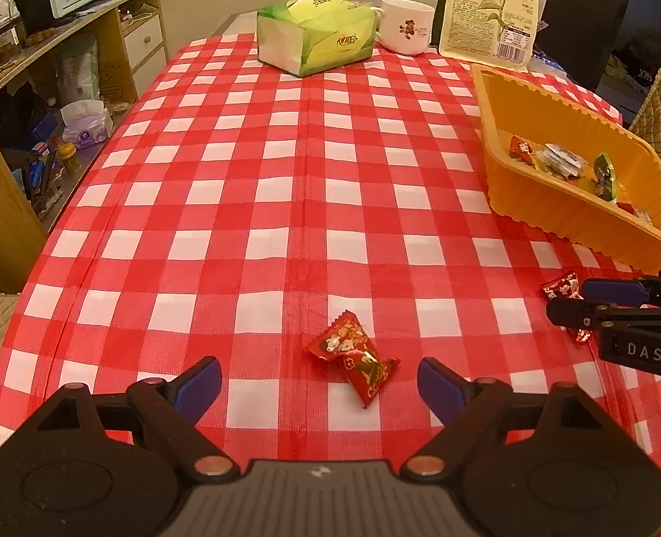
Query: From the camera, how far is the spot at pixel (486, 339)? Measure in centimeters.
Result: 21.3
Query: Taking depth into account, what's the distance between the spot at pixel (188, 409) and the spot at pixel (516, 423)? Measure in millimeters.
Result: 98
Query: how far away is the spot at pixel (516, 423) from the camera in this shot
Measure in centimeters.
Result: 8.4
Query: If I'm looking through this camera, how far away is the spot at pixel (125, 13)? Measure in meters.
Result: 0.829
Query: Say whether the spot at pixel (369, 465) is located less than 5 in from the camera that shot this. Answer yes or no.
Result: yes
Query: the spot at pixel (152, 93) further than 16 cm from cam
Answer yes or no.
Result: yes
